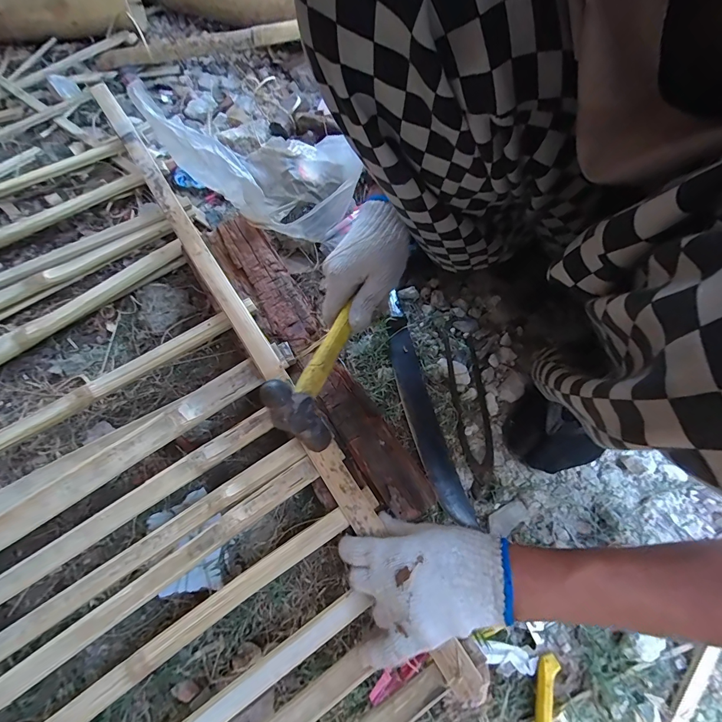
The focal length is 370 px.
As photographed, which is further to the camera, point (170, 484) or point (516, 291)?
point (516, 291)

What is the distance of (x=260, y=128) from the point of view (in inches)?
25.30

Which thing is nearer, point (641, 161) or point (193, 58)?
point (641, 161)

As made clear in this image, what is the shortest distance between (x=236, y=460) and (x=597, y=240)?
0.434 meters

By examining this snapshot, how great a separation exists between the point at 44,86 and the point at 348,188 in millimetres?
619

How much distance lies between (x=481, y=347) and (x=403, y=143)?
31.3 centimetres

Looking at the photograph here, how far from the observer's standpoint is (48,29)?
690mm

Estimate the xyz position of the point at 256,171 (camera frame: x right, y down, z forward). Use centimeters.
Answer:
(-16.9, -30.6, 60.2)

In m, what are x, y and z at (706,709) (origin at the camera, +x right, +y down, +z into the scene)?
(0.344, 0.348, 0.372)

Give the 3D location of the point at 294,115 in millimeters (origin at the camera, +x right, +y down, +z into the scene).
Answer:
(-113, -414, 629)

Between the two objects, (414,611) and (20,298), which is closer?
(414,611)

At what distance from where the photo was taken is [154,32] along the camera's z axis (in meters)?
0.745

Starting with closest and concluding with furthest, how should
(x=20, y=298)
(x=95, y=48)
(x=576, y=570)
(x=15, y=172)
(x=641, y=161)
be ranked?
(x=641, y=161)
(x=576, y=570)
(x=20, y=298)
(x=15, y=172)
(x=95, y=48)

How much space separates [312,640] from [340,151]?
584 millimetres

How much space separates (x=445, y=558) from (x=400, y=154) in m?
0.327

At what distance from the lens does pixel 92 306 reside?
52.3 cm

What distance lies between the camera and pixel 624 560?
0.963ft

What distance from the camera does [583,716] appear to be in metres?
0.375

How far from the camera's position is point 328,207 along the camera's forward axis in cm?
54.5

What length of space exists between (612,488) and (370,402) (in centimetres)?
31.6

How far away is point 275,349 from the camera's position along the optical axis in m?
0.462

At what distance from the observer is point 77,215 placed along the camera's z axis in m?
0.583

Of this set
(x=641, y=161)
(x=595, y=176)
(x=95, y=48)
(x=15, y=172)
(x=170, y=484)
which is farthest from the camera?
(x=95, y=48)
